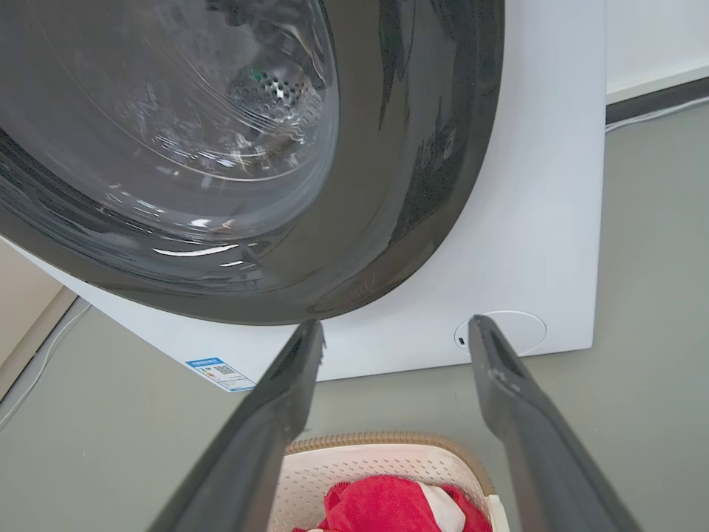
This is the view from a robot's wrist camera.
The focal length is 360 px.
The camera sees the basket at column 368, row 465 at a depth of 35.5 centimetres.
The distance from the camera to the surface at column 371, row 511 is 35.0 centimetres.
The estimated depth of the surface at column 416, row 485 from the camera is 34.3 centimetres.
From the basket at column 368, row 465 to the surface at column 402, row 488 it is 4.0 centimetres.
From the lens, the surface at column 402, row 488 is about 34.6 centimetres away.
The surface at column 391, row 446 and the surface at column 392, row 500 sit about 6.0 centimetres from each other.
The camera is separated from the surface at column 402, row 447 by 33.4 centimetres.
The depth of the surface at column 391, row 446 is 33.5 centimetres.
